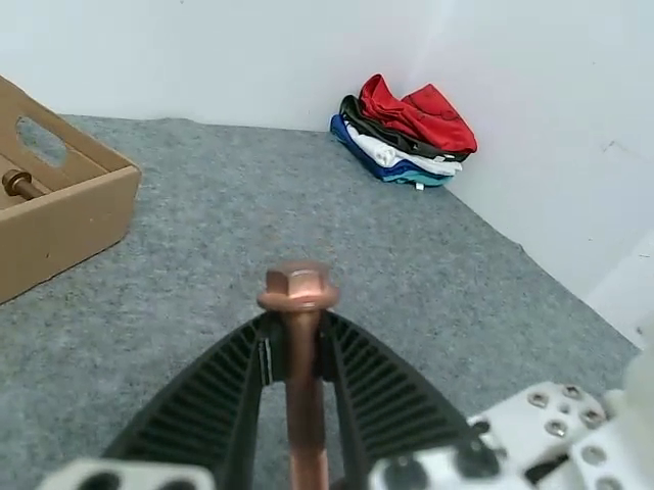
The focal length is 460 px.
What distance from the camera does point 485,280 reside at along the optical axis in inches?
22.13

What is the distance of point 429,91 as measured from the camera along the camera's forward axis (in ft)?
2.413

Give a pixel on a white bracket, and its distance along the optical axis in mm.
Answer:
[558,414], 135 mm

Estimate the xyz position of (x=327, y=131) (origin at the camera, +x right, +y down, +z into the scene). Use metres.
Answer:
(0.004, -0.179, 0.725)

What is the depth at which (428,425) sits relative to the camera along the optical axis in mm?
84

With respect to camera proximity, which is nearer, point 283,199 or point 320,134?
point 283,199

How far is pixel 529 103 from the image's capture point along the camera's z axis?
0.646 metres

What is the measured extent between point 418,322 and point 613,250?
0.339 metres

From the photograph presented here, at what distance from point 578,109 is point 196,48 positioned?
482 millimetres

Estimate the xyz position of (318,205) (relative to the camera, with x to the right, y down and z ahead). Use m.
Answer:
(-0.008, -0.045, 0.532)

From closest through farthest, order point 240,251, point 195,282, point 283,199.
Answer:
point 195,282, point 240,251, point 283,199

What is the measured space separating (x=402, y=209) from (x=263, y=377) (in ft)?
1.740

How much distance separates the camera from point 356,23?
0.621 meters

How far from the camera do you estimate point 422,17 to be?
690 millimetres

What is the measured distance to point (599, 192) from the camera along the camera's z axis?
605 mm

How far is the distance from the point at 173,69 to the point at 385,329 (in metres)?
0.357

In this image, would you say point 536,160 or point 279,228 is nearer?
point 279,228

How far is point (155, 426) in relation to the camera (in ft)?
0.274
